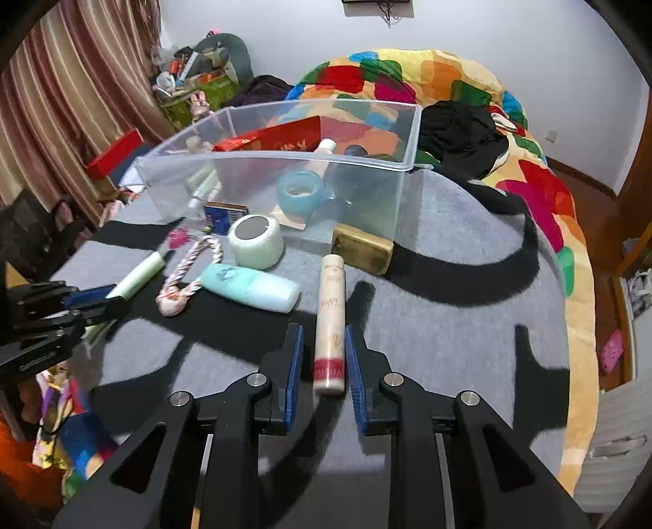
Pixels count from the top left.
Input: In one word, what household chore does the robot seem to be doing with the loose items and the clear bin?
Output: Tidying
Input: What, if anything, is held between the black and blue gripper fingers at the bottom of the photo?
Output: Nothing, they look empty
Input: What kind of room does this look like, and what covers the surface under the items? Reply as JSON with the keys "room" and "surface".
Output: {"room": "bedroom", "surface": "grey and black fabric"}
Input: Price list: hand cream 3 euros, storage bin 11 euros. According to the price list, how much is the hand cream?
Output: The hand cream costs 3 euros.
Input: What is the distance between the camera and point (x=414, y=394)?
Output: 2.7 inches
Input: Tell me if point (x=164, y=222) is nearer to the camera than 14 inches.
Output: Yep
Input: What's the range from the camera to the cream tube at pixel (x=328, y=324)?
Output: 4.7 inches
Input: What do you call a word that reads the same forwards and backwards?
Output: A palindrome
